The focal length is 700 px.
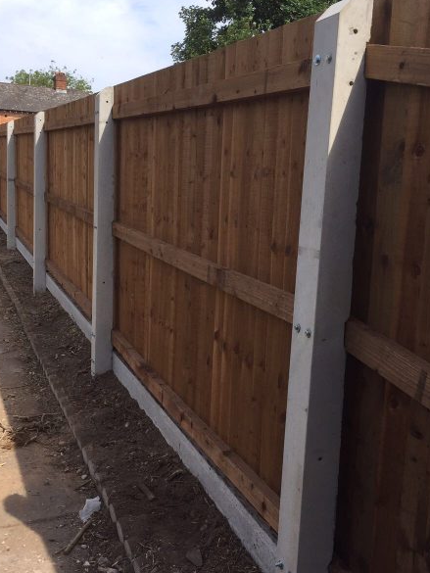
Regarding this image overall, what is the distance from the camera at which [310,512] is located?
2616 millimetres

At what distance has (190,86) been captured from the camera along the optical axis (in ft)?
13.6

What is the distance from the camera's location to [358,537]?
258 cm

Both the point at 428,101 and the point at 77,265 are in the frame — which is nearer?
the point at 428,101

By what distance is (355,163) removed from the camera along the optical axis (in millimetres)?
2438

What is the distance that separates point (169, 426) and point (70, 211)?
13.2 feet

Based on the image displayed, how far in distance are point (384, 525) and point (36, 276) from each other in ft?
28.1

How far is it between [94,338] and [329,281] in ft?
13.5

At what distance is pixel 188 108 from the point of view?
4194 mm

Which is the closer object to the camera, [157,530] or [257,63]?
[257,63]

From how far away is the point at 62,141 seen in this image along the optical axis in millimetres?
8554

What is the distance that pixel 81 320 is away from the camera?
7.70m

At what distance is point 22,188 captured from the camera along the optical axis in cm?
1303

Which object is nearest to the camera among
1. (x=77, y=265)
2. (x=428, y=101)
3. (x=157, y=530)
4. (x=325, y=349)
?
(x=428, y=101)

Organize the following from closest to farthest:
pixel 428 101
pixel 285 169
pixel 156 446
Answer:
pixel 428 101, pixel 285 169, pixel 156 446

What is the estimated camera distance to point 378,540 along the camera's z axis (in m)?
2.44

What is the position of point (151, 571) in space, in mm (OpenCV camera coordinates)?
(-326, 1460, 3566)

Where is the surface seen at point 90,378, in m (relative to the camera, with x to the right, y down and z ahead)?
(-1.15, 0.85, 6.46)

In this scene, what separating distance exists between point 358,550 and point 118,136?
14.0 feet

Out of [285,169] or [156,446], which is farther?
[156,446]

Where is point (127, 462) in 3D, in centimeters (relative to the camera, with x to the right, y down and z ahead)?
(-60, 121, 479)

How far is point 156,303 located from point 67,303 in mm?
3852

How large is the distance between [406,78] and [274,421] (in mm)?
1658
